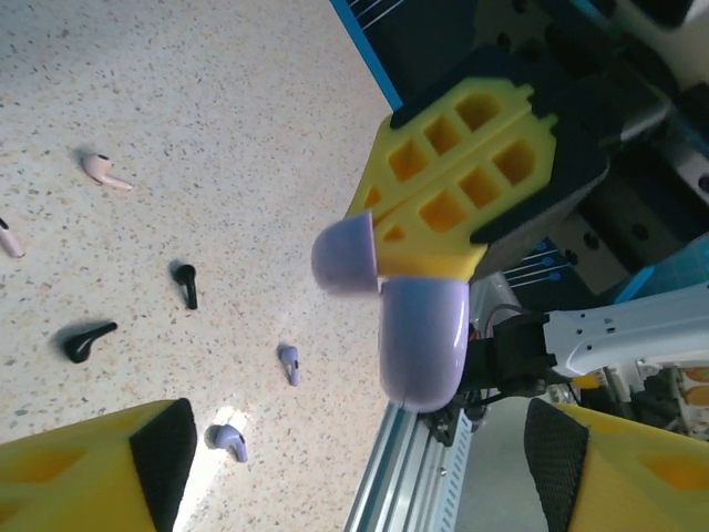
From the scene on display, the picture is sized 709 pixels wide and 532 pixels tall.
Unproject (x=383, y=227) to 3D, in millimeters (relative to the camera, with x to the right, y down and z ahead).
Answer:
(8, -11, 123)

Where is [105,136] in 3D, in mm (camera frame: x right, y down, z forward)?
(-170, -88, 293)

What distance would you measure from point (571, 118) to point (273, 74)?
15.83 inches

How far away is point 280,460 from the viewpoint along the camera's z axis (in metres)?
0.34

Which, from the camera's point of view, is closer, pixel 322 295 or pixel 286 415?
pixel 286 415

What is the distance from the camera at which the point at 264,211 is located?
1.283 ft

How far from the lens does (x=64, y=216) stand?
26.0 centimetres

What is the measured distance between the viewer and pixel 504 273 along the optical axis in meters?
0.83

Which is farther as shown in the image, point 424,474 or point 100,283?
point 424,474

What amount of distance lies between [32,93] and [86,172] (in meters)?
0.05

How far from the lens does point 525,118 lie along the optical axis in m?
0.12

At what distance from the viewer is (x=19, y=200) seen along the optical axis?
244 millimetres

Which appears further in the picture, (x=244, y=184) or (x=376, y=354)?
(x=376, y=354)

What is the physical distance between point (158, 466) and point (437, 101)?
113 millimetres

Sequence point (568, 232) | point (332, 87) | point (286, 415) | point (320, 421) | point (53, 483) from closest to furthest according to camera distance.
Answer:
point (53, 483), point (568, 232), point (286, 415), point (320, 421), point (332, 87)

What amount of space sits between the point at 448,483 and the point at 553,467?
1.584 feet

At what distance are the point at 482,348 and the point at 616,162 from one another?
1.386 ft

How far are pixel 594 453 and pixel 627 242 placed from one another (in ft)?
0.32

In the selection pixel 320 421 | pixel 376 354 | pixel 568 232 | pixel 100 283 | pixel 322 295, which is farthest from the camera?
pixel 376 354

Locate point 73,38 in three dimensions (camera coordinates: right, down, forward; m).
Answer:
(-0.193, -0.156, 0.293)

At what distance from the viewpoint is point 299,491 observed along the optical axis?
0.34 meters

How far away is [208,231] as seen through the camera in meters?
0.34

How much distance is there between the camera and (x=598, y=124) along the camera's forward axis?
0.11 meters
